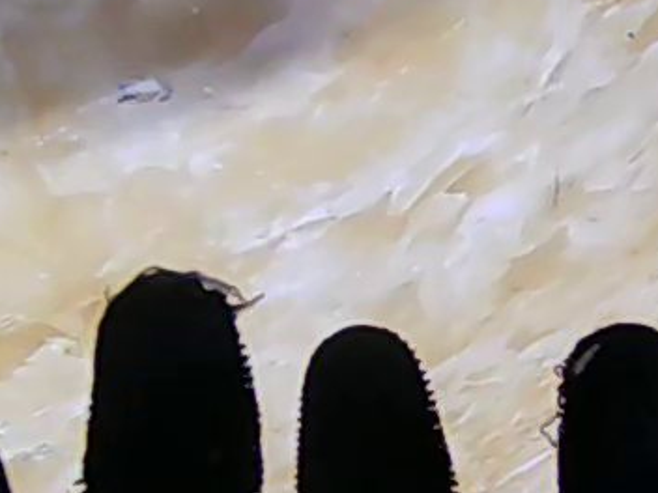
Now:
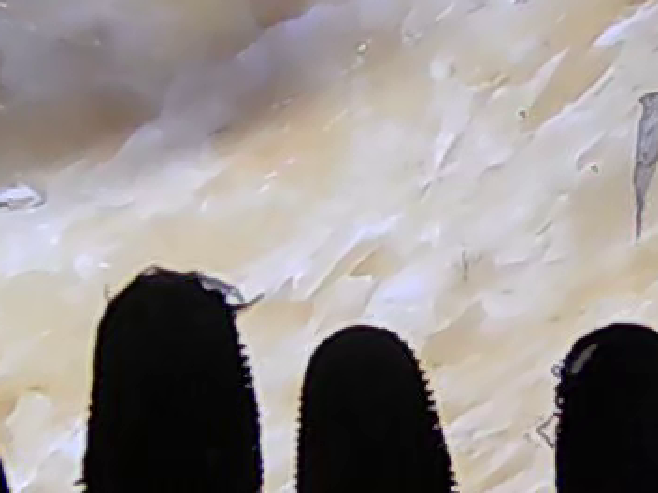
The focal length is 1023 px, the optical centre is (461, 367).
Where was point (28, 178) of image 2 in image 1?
[157, 72]
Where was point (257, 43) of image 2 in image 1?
out of view
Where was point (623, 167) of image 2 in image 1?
out of view
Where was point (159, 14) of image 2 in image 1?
out of view
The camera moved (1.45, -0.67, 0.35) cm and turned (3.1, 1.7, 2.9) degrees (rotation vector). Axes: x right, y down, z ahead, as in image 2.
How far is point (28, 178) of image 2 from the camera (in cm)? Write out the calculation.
In image 1: (157, 72)
Lens distortion: small
With the camera's turn undone = (157, 72) rotated by (-3.1, -1.7, -2.9) degrees = (115, 145)
Parallax in x = 115 - 28 = 87 px
Pixels from centre = 115 - 461 = -346 px
Depth = (focal length * move right - pixels from centre * move ahead) / parallax = (1023 * 1.45 - (-346) * 0.35) / 87 = (1483.35 - (-121.1)) / 87 = 1604.45 / 87 = 18.4 cm
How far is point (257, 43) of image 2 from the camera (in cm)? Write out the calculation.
In image 1: out of view, so can't triangulate
Estimated depth ~ 18.5 cm
